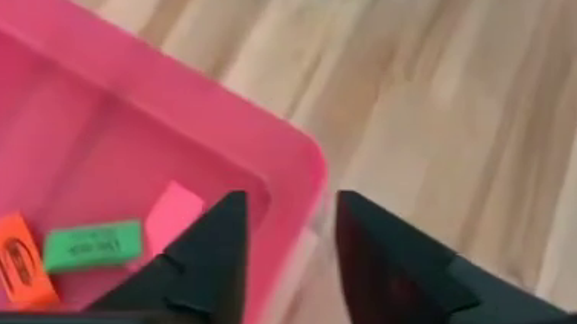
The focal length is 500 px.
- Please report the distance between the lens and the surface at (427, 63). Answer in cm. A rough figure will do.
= 34
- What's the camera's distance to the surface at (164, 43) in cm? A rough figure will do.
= 30
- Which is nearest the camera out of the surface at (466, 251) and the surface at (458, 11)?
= surface at (466, 251)
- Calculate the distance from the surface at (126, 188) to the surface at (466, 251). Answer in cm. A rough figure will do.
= 20
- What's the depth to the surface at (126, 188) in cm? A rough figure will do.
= 27
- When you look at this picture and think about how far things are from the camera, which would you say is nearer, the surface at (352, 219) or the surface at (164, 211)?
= surface at (352, 219)
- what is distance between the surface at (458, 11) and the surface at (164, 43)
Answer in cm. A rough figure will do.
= 21
